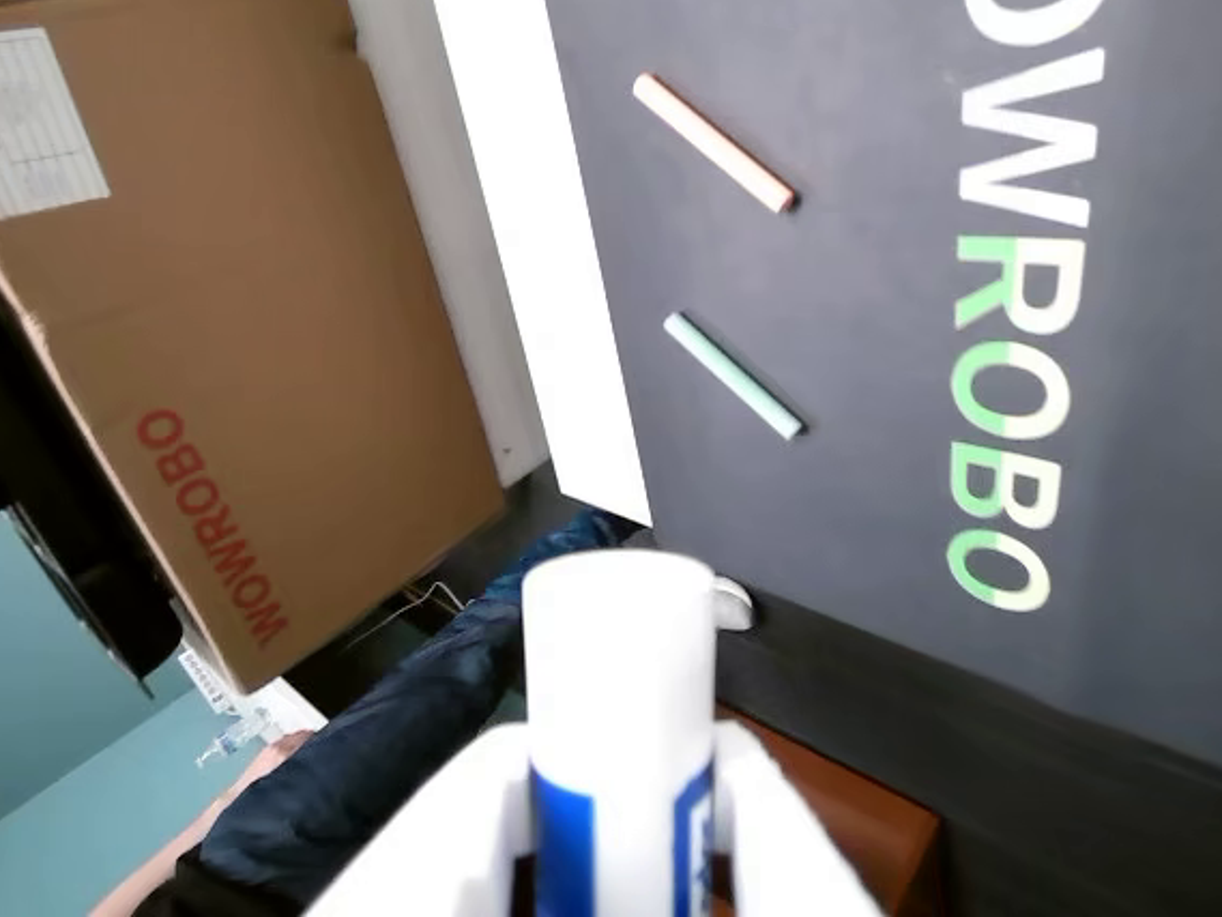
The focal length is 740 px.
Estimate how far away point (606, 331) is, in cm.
38.9
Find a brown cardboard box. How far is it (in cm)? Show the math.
Position in the image: (209, 297)
Opposite edges: (44, 364), (424, 245)
Apparent size = √((424 - 44)² + (364 - 245)²) = 398 px
Actual size ≈ 21.3 cm
Depth = focal length · actual size / apparent size = 740 · 21.3 / 398 = 39.6 cm
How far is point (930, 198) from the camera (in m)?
0.254
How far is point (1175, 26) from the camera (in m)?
0.193
